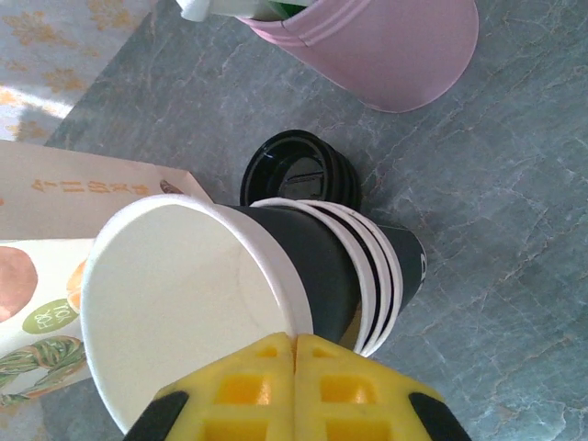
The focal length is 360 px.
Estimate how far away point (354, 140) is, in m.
0.305
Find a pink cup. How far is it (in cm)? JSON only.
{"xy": [397, 52], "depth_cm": 19.5}
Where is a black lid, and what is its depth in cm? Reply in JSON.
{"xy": [295, 165], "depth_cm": 29.4}
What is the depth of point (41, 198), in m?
0.250
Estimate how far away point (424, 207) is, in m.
0.272
